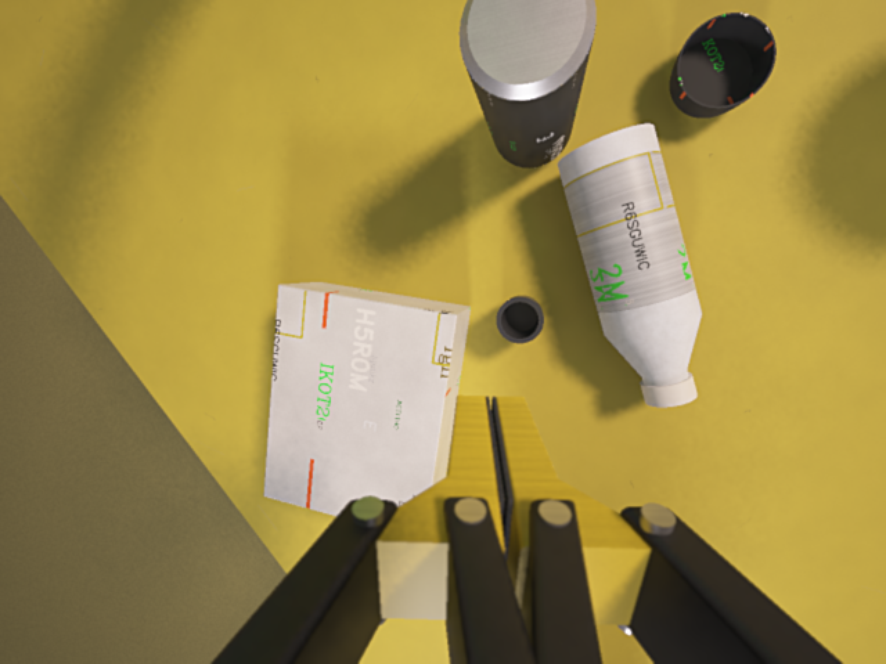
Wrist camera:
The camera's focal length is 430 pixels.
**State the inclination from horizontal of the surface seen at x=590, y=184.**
36 deg

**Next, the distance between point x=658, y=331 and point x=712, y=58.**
17.4 cm

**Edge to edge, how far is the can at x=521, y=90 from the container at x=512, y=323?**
8.6 cm

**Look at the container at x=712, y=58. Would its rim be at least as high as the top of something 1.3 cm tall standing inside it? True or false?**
true

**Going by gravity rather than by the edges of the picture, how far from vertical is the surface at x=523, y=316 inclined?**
90 deg

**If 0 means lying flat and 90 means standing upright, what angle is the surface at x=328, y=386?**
0 deg

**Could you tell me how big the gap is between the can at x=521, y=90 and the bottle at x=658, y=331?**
0.8 cm

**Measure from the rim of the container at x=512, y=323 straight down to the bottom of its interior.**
3.0 cm

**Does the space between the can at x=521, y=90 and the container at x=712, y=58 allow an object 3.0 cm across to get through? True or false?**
true

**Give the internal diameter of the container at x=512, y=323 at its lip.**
2.4 cm

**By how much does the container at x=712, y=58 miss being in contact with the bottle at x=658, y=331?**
2.6 cm

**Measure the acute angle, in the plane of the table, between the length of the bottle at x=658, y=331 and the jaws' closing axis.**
71 deg

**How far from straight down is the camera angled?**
15 deg

